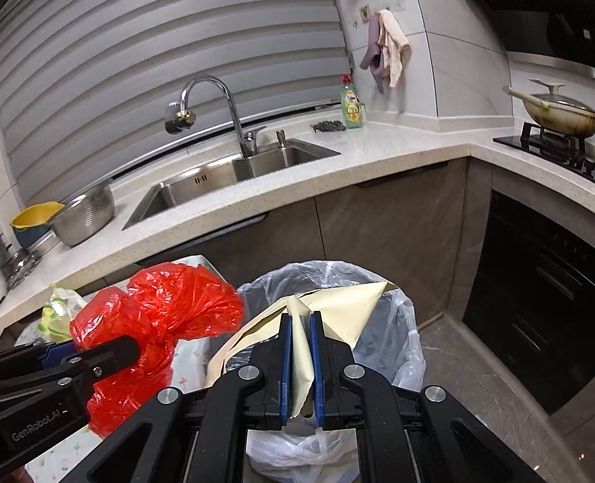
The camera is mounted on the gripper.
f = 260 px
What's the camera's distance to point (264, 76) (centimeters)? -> I'd estimate 91.1 cm.
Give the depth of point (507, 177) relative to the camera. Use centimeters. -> About 52.2 cm from the camera.
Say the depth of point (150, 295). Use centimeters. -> It's 15.3 cm away.
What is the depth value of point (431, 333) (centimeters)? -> Somewhere near 97.2 cm.
